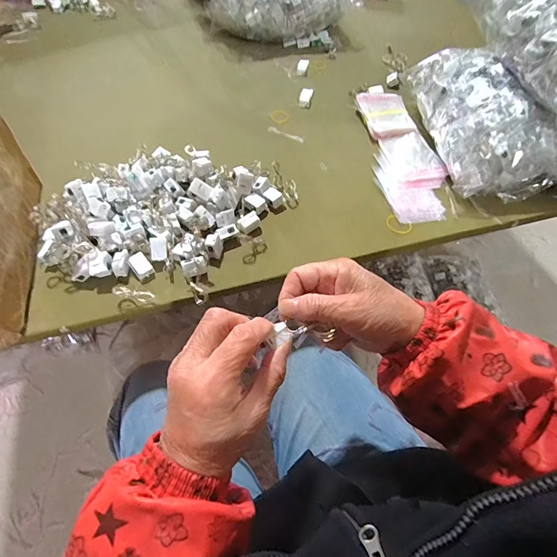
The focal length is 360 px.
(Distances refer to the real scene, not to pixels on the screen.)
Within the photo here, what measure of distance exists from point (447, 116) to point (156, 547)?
58.0 cm

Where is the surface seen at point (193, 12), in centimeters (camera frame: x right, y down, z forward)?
(-20.8, -64.8, 87.8)

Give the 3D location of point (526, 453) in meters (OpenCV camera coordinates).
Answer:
(0.177, 0.125, 0.257)

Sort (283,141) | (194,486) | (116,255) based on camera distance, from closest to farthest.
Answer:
1. (194,486)
2. (116,255)
3. (283,141)

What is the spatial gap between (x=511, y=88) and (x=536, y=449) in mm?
449

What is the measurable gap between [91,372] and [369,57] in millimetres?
982

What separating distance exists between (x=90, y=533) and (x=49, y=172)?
491 mm

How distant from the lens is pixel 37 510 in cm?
75.8

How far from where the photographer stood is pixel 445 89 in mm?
529

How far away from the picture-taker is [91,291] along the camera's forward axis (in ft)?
1.33

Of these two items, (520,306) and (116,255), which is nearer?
(116,255)

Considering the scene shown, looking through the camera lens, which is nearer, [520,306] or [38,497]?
[38,497]

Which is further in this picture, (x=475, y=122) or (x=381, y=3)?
(x=381, y=3)

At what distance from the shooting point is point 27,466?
813mm

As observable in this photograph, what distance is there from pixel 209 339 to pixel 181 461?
0.245 ft

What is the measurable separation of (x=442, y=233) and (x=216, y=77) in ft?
1.69

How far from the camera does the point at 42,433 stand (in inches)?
33.59

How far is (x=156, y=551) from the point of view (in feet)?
0.64

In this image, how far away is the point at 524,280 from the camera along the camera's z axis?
3.640 feet

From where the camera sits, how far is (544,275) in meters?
1.12

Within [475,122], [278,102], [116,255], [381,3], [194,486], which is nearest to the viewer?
[194,486]

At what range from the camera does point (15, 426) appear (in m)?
0.86

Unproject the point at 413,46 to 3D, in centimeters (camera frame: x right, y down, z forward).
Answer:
(29.3, -50.3, 78.1)
